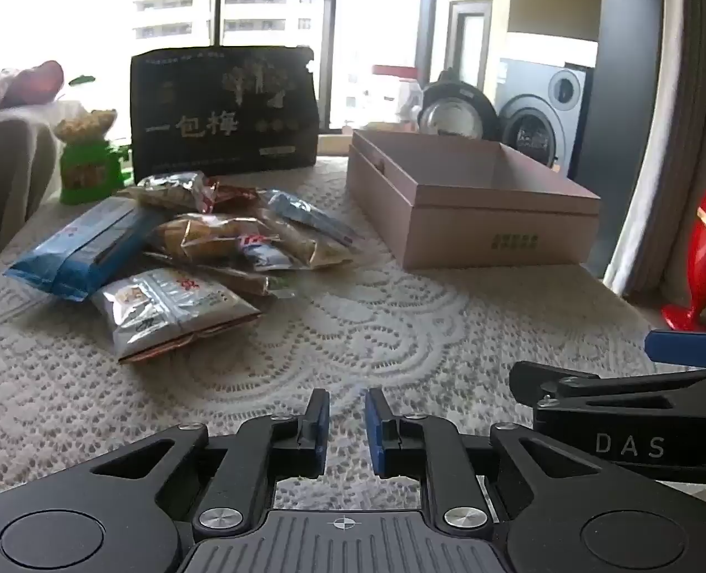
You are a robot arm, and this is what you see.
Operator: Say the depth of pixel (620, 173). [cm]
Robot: 132.2 cm
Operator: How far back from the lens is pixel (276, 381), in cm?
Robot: 20.8 cm
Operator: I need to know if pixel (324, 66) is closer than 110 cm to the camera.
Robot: No
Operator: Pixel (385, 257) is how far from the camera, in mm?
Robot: 337 mm
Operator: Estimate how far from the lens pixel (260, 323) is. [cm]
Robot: 24.9 cm
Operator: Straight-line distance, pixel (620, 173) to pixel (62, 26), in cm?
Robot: 305.2 cm
